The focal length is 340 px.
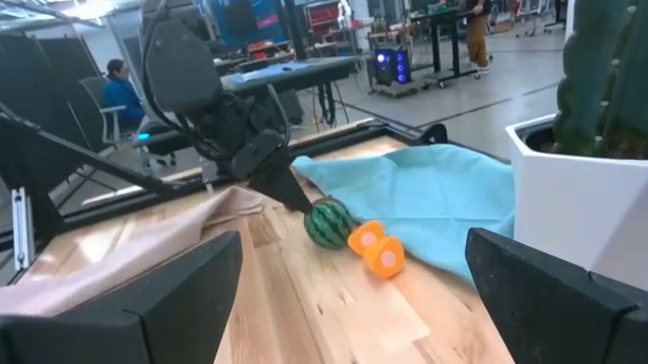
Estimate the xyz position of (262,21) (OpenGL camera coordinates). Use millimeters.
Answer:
(-191, 494, -1053)

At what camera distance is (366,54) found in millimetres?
5375

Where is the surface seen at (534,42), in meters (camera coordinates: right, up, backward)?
(3.605, 2.388, -5.857)

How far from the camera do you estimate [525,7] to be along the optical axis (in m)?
5.942

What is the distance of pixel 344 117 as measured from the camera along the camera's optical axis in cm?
431.2

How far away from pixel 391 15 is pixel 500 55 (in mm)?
2103

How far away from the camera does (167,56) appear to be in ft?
0.992

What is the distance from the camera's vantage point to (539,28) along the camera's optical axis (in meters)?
6.006

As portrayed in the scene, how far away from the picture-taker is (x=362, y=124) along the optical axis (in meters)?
0.868

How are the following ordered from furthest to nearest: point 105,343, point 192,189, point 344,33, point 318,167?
point 344,33
point 192,189
point 318,167
point 105,343

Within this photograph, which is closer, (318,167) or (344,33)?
(318,167)

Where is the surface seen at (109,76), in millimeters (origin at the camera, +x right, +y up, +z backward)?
(-2265, 1113, -3582)

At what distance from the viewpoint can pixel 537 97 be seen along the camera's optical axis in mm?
3653

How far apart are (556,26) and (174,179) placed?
24.268 feet

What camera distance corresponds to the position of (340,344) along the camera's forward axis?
0.309m

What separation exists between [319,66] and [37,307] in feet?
3.298

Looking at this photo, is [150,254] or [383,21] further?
[383,21]

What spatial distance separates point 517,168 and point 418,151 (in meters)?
0.328

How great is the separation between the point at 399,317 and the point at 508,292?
0.259m

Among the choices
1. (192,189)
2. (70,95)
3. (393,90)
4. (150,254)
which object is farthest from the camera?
(393,90)

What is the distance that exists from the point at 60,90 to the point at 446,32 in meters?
4.986

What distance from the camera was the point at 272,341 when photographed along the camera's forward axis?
0.327 m

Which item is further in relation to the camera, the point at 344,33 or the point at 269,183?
the point at 344,33
